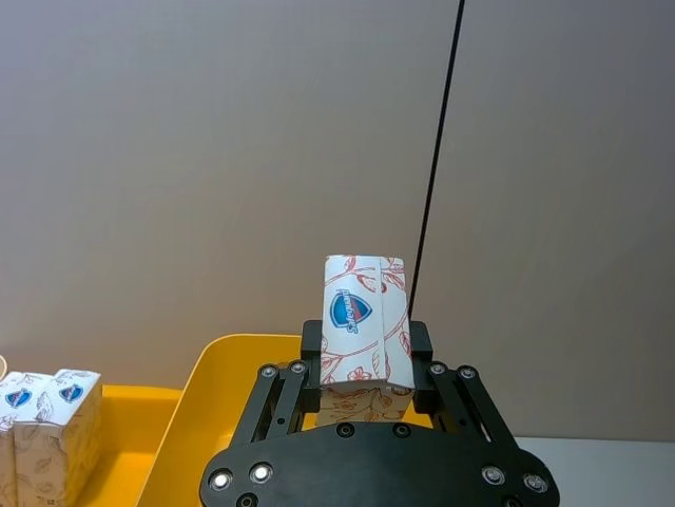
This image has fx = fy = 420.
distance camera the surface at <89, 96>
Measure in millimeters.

321 millimeters

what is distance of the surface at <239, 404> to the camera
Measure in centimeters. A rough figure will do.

42 centimeters

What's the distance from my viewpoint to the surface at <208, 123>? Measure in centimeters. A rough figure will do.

33 centimeters

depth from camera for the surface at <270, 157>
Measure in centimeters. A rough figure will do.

34 centimeters

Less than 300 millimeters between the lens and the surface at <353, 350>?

yes

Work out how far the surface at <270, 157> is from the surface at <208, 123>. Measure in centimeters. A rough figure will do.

6 centimeters

